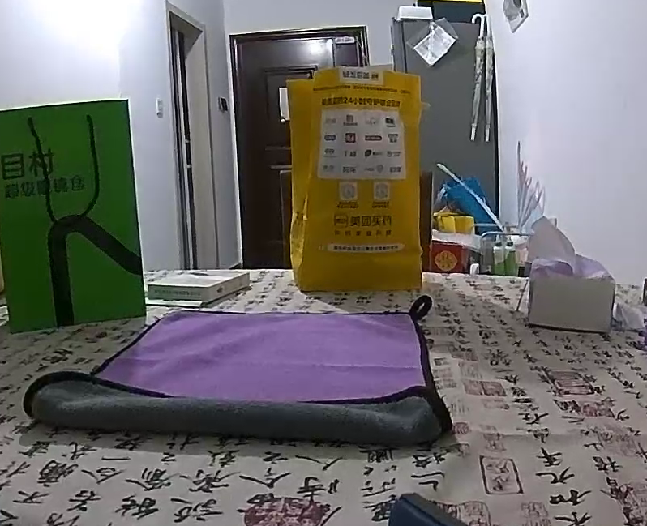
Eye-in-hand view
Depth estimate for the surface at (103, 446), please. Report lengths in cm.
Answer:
35.9 cm
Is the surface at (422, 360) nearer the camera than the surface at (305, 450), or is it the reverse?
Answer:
The surface at (305, 450)
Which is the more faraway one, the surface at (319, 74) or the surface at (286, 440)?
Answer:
The surface at (319, 74)
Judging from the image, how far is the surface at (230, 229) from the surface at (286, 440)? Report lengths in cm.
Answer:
473.7 cm
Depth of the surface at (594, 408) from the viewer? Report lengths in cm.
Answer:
42.8 cm
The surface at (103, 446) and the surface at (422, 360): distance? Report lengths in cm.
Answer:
29.0 cm
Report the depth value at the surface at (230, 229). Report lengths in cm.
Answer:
503.9 cm
